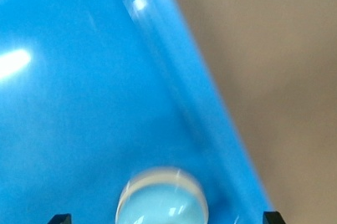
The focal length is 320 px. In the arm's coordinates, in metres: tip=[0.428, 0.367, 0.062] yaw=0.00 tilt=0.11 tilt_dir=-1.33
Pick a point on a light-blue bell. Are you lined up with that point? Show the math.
Light-blue bell: at (163, 217)
Spot straight below the gripper: (169, 174)
Error right in the image: about -0.003 m
Error up in the image: about -0.018 m
Image right, in the arm's axes = (cos(yaw), sin(yaw)) = (cos(0.00), sin(0.00)) = (1.000, 0.000)
Image up, in the arm's axes = (-sin(yaw), cos(yaw)) = (0.000, 1.000)
Move = error right * image right + error up * image up = -0.003 * (1.000, 0.000) + (-0.018) * (0.000, 1.000) = (-0.003, -0.018) m
Target = tip + move = (0.428, 0.367) + (-0.003, -0.018) = (0.425, 0.349) m
Length of the move = sqrt((-0.003)^2 + (-0.018)^2) = 0.018 m
Lined up (within 0.02 m)? 0.018 < 0.02, so yes
